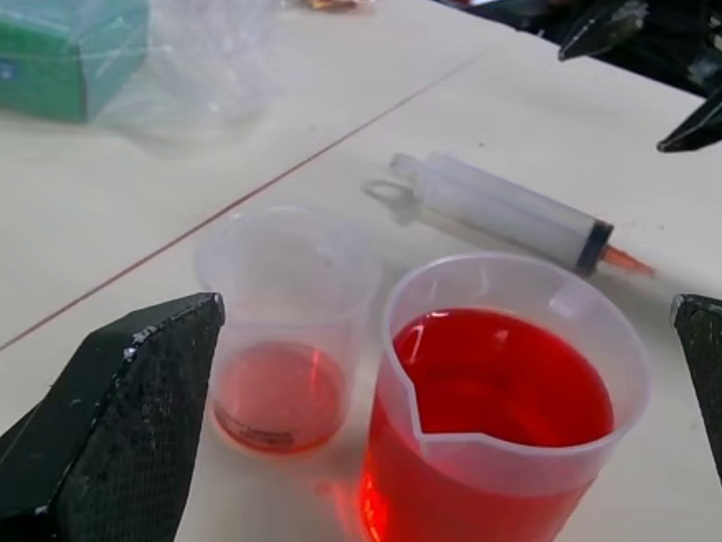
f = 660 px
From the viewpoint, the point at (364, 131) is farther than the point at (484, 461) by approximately 32 centimetres.
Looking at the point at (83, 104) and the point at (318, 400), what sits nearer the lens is the point at (318, 400).
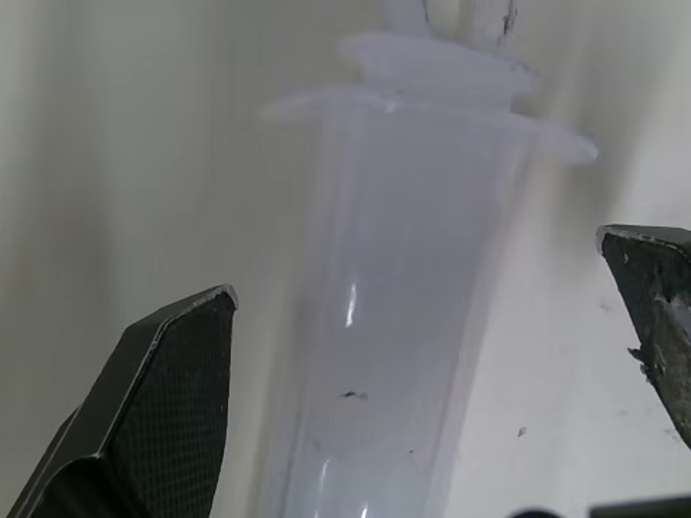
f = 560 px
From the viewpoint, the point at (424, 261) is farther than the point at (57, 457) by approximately 4 centimetres.
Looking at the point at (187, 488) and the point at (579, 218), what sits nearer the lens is the point at (187, 488).
